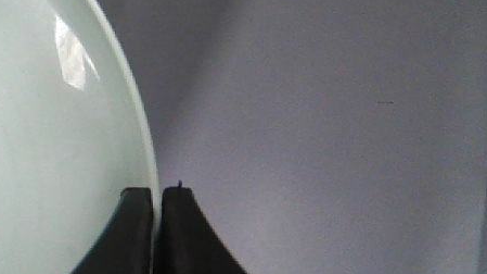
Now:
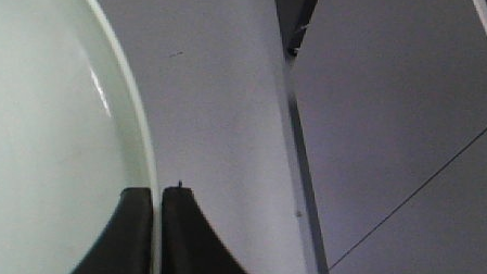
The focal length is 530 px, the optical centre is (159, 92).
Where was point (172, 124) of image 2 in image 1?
[360, 172]
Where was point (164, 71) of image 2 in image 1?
[366, 114]
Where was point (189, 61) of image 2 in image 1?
[396, 114]
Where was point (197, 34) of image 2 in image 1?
[414, 89]
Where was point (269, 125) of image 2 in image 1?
[467, 214]
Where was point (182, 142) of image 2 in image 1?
[365, 195]
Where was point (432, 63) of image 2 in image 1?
out of view
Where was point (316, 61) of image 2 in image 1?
out of view
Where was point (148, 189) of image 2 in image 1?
on the gripper
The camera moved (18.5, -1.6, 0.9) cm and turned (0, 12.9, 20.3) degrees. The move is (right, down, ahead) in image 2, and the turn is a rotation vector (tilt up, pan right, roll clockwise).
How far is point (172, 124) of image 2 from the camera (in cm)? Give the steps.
Match in image 1: (360, 172)
Lens distortion: small
Without the rotation = (360, 172) rotated by (0, -12.9, -20.3) degrees = (248, 117)
Parallax in x = 248 - 172 = 76 px
Pixels from centre = 248 - 159 = 89 px
Depth = (focal length * move right - pixels from centre * move ahead) / parallax = (530 * 18.5 - 89 * 0.9) / 76 = (9805 - 80.1) / 76 = 9724.9 / 76 = 128.0 cm
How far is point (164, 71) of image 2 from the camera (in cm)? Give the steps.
Match in image 1: (366, 114)
Lens distortion: small
Without the rotation = (366, 114) rotated by (0, -12.9, -20.3) degrees = (235, 64)
Parallax in x = 235 - 164 = 71 px
Pixels from centre = 235 - 159 = 76 px
Depth = (focal length * move right - pixels from centre * move ahead) / parallax = (530 * 18.5 - 76 * 0.9) / 71 = (9805 - 68.4) / 71 = 9736.6 / 71 = 137.1 cm
